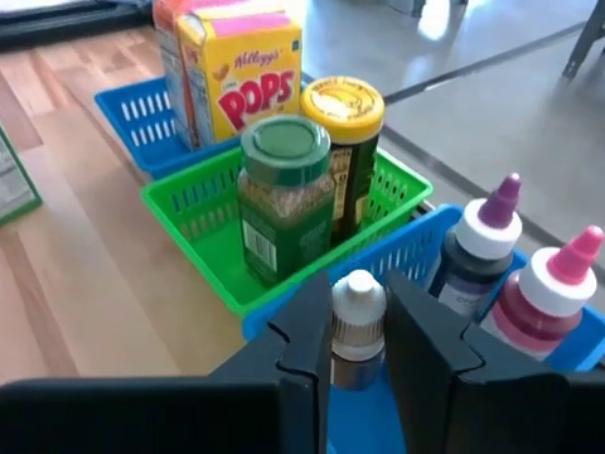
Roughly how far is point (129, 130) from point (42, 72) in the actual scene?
That's roughly 8.0 inches.
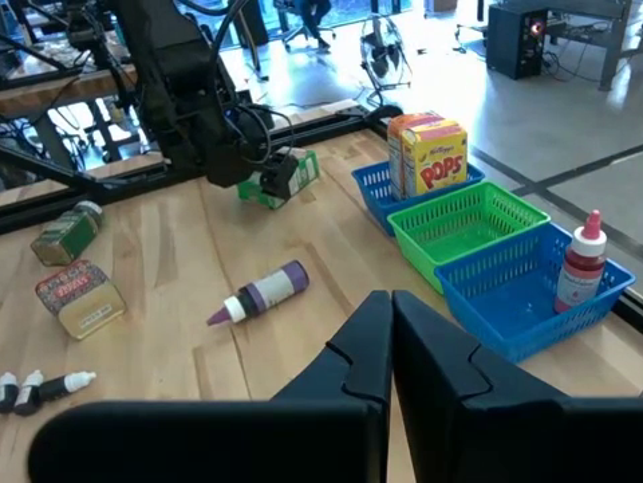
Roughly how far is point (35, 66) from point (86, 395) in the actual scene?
That's roughly 68.5 inches.
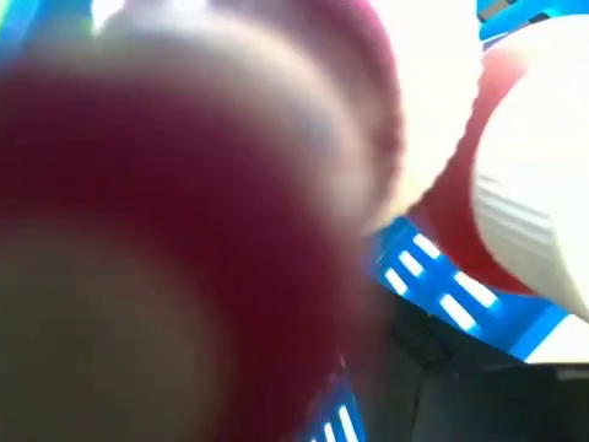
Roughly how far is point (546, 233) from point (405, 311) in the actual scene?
That's roughly 1.7 inches.
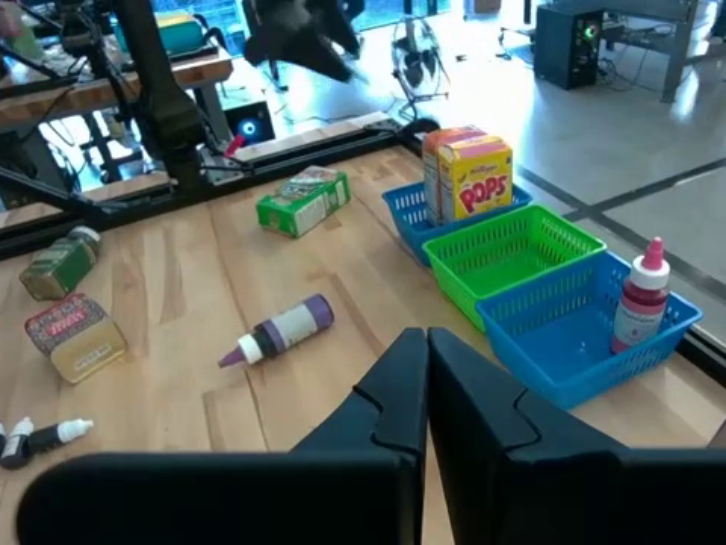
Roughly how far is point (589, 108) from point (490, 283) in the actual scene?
That's roughly 117.2 inches.
